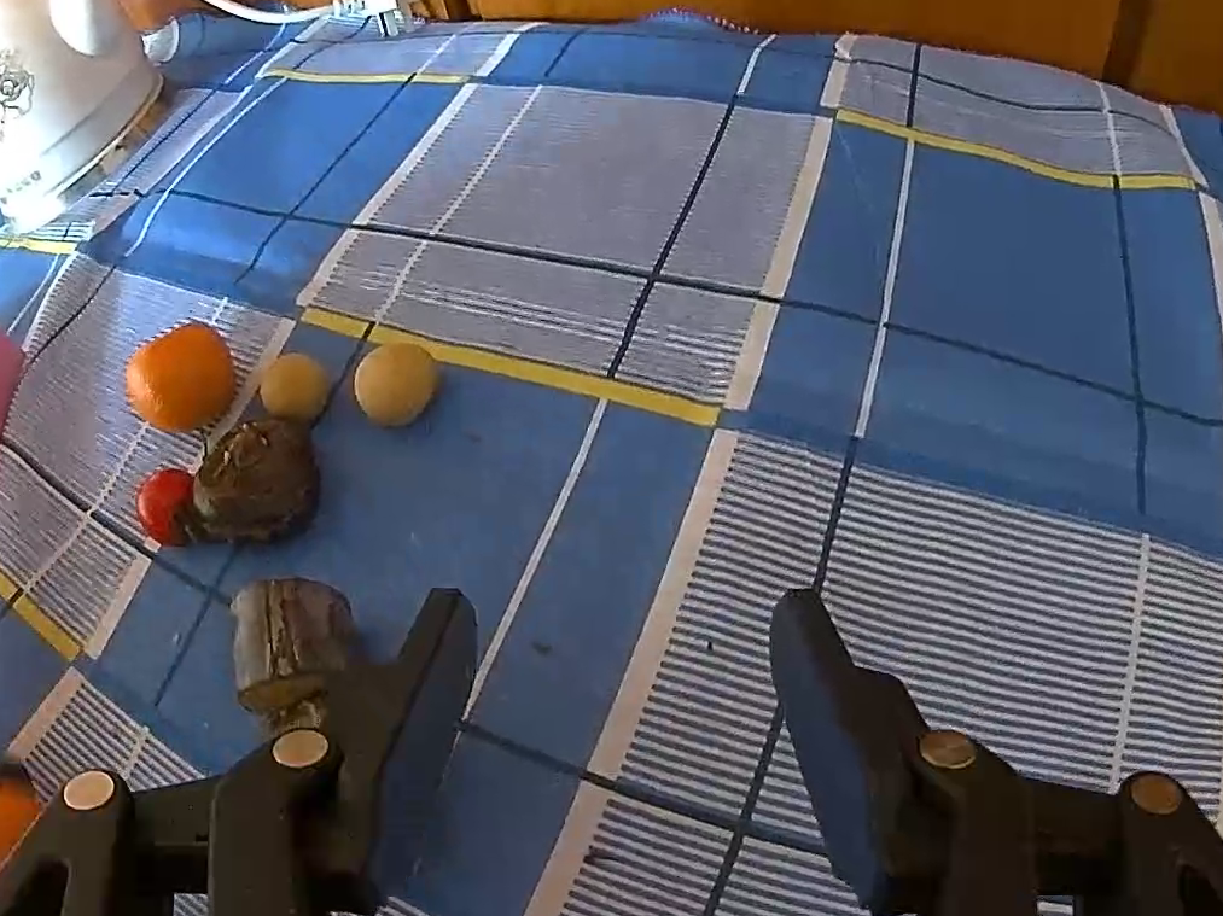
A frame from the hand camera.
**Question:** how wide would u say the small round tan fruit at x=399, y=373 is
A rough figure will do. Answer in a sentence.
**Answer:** I'd say 28 millimeters.

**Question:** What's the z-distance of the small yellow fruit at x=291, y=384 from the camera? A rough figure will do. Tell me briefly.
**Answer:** About 231 millimeters.

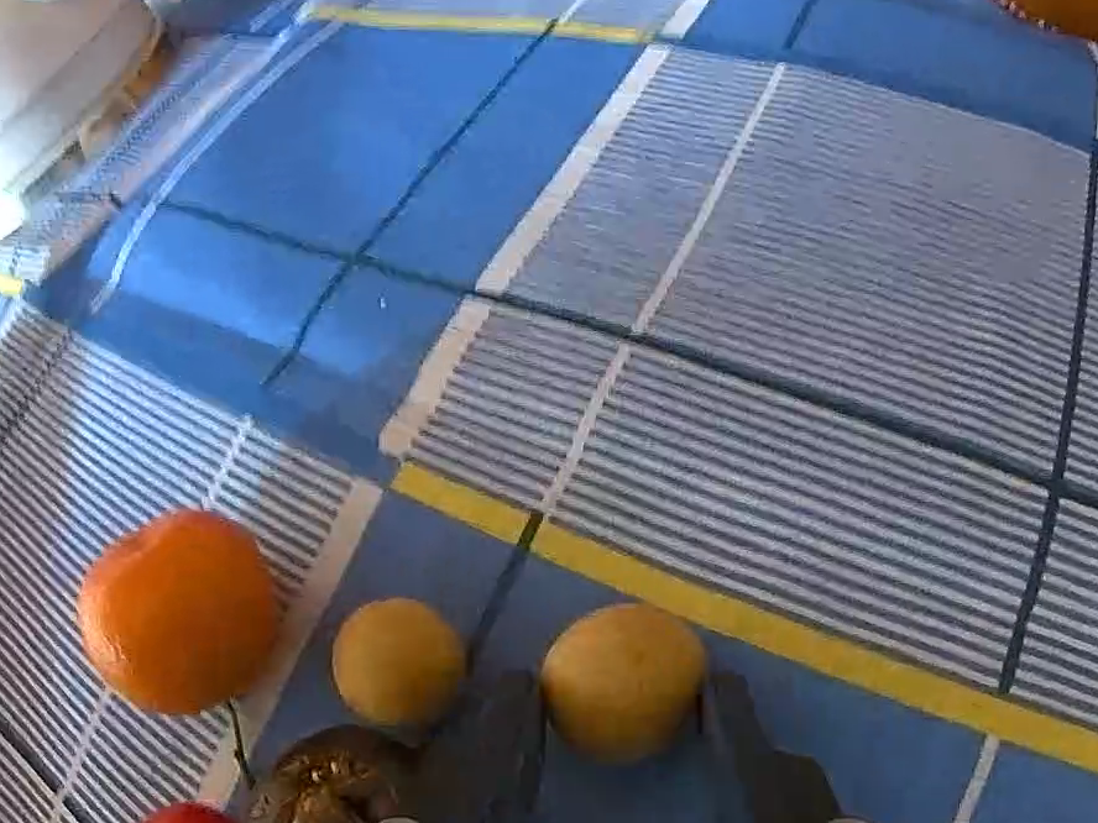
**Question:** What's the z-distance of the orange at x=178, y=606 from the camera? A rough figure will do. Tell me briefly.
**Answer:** About 118 millimeters.

